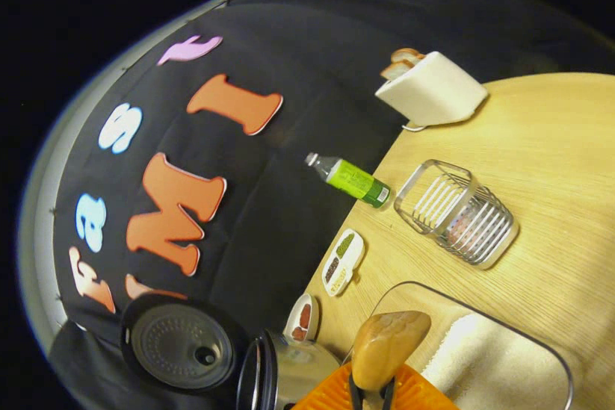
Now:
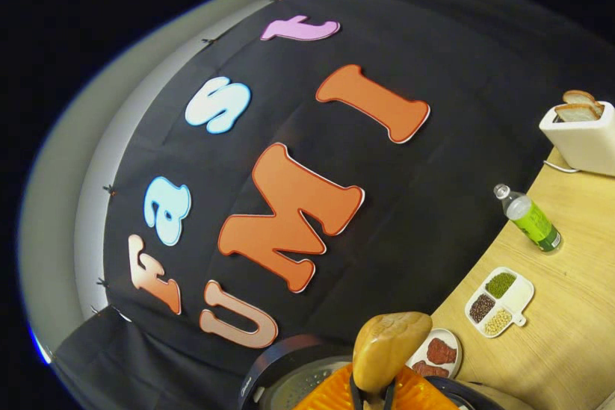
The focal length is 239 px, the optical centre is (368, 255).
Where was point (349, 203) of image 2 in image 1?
[215, 192]
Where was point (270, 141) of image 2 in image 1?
[155, 152]
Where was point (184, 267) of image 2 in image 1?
[108, 267]
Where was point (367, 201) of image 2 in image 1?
[229, 188]
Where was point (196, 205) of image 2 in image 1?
[109, 213]
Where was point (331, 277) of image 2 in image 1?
[214, 258]
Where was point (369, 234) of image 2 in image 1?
[233, 216]
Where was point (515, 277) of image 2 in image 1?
[354, 236]
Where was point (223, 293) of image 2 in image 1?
[138, 285]
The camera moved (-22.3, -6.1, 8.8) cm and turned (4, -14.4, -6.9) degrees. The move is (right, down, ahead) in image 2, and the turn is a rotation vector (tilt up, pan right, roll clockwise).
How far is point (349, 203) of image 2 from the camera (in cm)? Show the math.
In image 1: (215, 192)
Lens distortion: too large to triangulate
Depth by eye ≈ 59.6 cm
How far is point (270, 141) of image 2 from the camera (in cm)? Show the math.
In image 1: (155, 152)
Lens distortion: too large to triangulate
Depth by eye ≈ 51.9 cm
